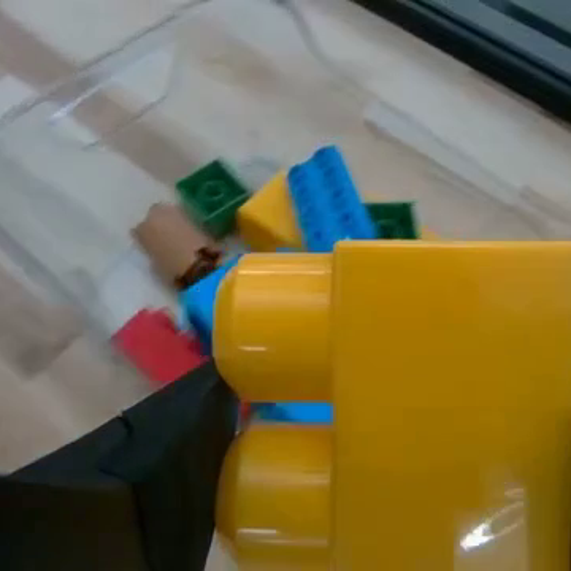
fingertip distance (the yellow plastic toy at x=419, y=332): 3.2 cm
